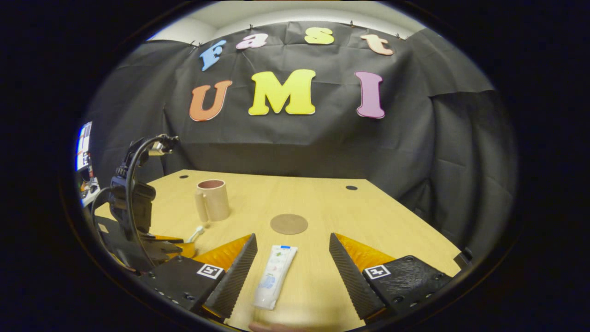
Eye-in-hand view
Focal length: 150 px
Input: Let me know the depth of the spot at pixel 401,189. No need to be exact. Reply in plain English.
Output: Measured from the camera, the spot at pixel 401,189 is 65 centimetres away.
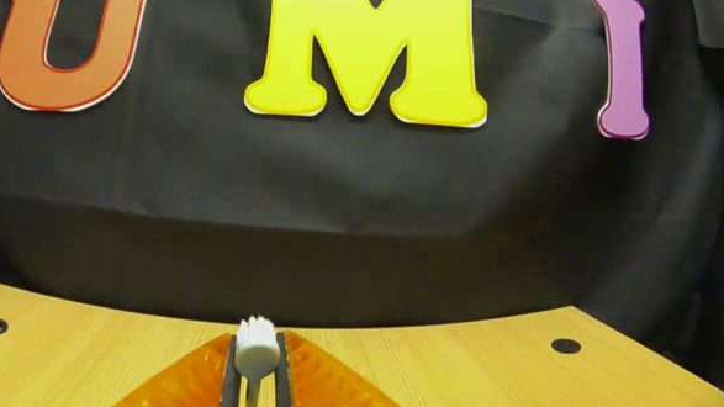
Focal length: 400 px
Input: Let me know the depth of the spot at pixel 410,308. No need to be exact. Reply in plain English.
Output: Measured from the camera, the spot at pixel 410,308 is 55 centimetres away.
